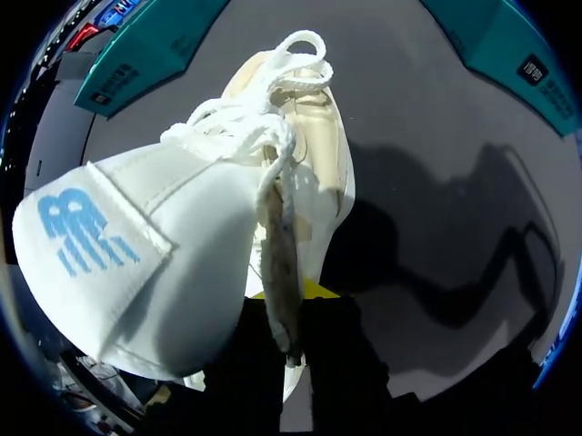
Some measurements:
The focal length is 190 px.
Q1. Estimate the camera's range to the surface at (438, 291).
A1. 127 millimeters

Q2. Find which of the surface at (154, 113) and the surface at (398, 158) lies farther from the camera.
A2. the surface at (154, 113)

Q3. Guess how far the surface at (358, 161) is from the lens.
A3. 151 millimeters

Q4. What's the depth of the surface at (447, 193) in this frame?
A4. 130 millimeters

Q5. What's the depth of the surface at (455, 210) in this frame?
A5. 128 millimeters

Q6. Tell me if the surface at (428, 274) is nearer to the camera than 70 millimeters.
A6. nope

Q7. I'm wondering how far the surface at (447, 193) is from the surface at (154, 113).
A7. 403 millimeters

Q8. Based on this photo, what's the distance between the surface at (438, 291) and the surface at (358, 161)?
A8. 140 millimeters

